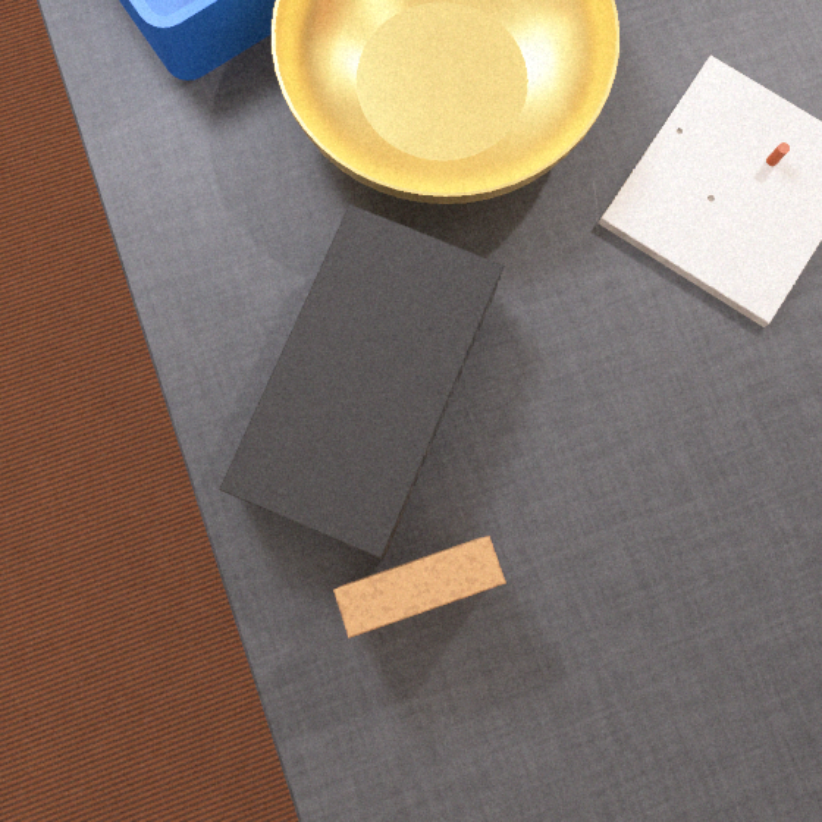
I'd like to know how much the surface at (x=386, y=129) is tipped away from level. About 1 degree.
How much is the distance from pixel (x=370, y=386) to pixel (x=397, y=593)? About 11 cm.
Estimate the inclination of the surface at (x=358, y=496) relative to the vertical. About 90 degrees.
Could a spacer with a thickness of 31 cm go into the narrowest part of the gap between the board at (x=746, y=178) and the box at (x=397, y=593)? No.
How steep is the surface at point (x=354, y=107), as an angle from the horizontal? About 25 degrees.
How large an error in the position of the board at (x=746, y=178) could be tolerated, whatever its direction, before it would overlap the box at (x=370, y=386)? About 8 cm.
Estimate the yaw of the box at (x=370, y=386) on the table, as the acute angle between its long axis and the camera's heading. About 22 degrees.
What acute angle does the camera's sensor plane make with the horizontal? About 9 degrees.
